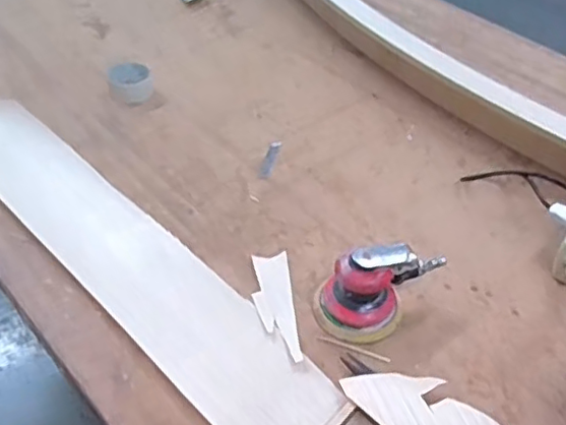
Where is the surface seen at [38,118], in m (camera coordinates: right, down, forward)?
(-0.415, -0.161, 1.118)

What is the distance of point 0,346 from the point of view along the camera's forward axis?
67.60 inches

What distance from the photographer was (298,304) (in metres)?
0.850

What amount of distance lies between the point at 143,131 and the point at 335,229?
39.4 centimetres

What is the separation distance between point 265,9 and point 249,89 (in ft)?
1.142

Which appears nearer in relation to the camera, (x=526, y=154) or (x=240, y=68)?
(x=526, y=154)

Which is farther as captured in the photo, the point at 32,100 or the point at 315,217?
the point at 32,100

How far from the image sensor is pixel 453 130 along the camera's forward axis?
114.9 cm

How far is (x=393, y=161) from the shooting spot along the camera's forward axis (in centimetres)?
106.7

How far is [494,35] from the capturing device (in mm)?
1431

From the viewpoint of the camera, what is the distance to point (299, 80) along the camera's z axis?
1.270 m

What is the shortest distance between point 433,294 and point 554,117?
0.389 meters

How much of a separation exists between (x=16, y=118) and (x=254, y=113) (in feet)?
1.325

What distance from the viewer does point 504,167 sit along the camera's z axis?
1.065 meters

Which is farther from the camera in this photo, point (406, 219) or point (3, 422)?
point (3, 422)

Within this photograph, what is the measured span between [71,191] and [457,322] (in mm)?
605

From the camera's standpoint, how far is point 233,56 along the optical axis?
51.94 inches

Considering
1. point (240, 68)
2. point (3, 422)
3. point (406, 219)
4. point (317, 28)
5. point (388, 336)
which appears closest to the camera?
point (388, 336)

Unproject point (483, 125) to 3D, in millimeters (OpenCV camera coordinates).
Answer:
(373, -162, 1135)

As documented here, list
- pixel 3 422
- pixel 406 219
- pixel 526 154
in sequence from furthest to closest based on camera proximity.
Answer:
pixel 3 422 > pixel 526 154 > pixel 406 219

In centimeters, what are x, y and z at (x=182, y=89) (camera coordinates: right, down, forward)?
(-18.7, -23.2, 120.8)

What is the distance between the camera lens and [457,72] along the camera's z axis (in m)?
1.087

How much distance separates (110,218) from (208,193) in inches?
5.94
